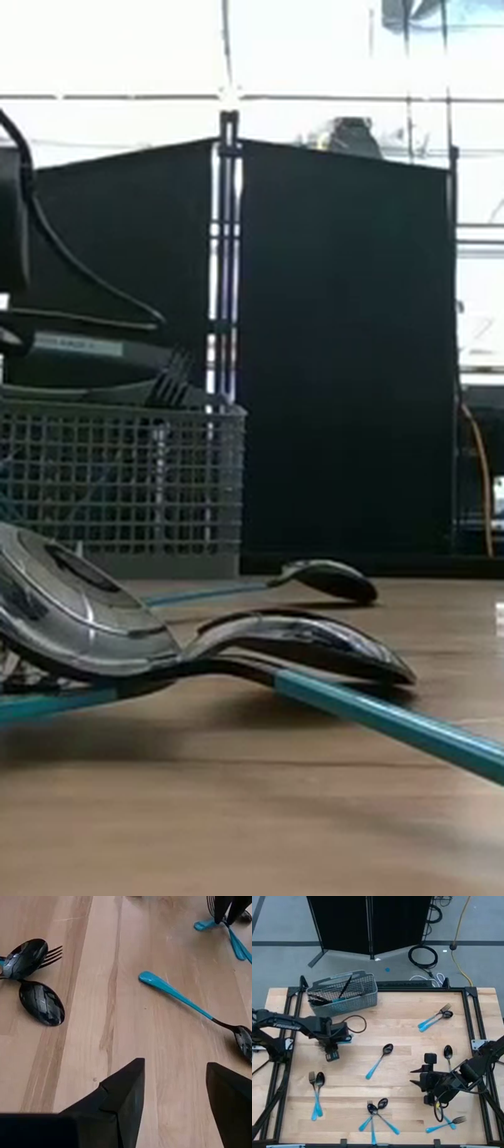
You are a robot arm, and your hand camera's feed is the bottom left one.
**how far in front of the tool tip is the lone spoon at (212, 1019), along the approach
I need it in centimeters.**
roughly 18.0 cm

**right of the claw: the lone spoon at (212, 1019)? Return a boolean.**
true

